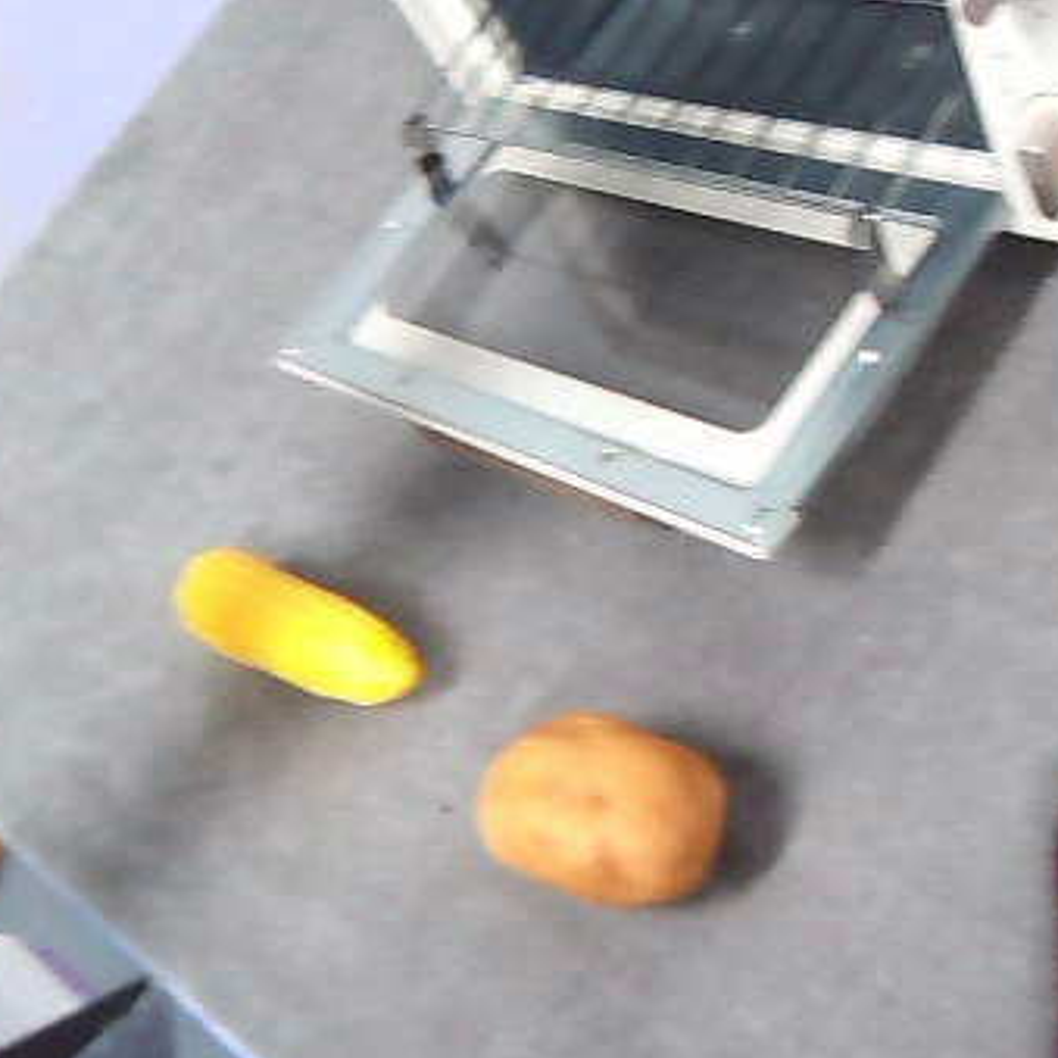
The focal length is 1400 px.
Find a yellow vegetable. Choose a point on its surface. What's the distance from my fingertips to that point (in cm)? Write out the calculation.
Where the fingertips would meet: at (676, 1013), depth ≈ 13.4 cm
Yellow vegetable: at (266, 619), depth ≈ 58.2 cm
Forward = object depth - fingertip depth = 58.2 - 13.4 = 44.8 cm
Right of the fingertips ≈ -17.0 cm
Down from the fingertips ≈ -7.6 cm
Straight-line distance = sqrt(forward^2 + right^2 + down^2) = sqrt(44.8^2 + (-17.0)^2 + (-7.6)^2) = 48.5 cm
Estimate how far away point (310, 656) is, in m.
0.569
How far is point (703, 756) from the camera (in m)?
0.484
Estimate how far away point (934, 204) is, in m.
0.523
